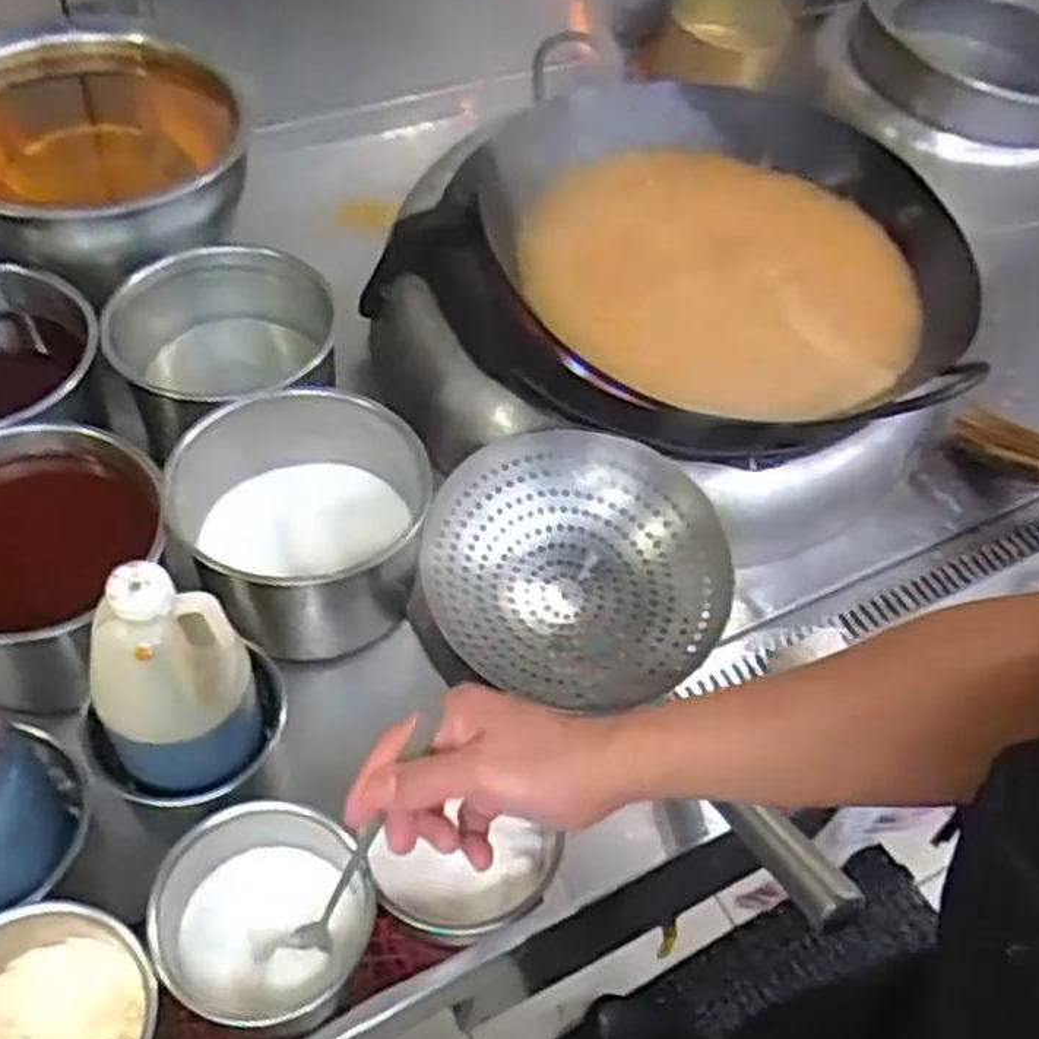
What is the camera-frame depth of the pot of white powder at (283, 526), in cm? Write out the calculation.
Opposite edges: (298, 388), (298, 663)
Real size across the view ≈ 20.6 cm
Size in the image = 663 − 388 = 275 px
Focal length ≈ 1000 px
Distance from the camera = focal length × real size / size in the image = 1000 × 20.6 / 275 = 74.9 cm
